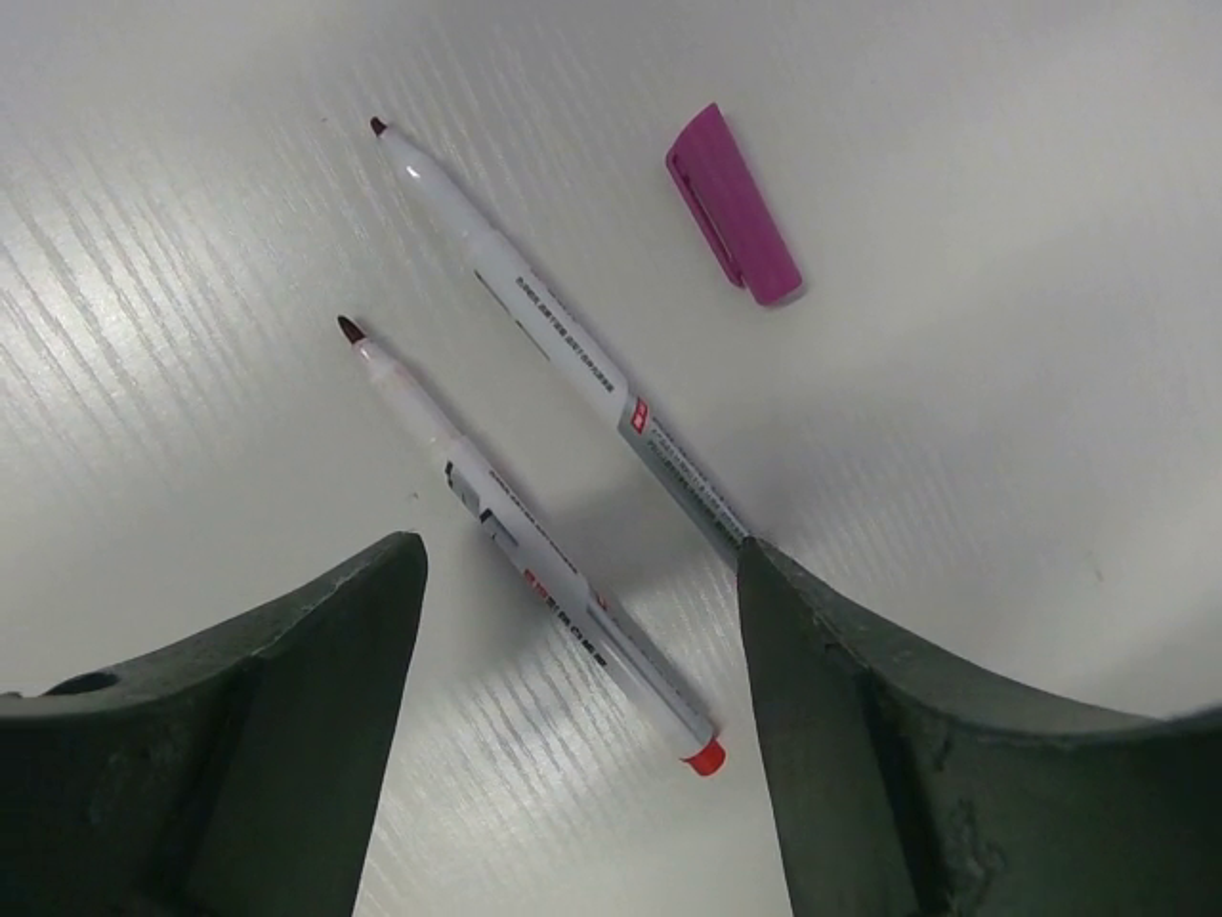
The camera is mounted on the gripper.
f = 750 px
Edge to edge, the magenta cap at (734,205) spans 1.5 cm.
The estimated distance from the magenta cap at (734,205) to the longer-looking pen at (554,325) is 4.5 cm.
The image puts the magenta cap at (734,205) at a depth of 15.6 cm.
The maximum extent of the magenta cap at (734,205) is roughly 4.2 cm.
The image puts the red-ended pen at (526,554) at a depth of 17.1 cm.
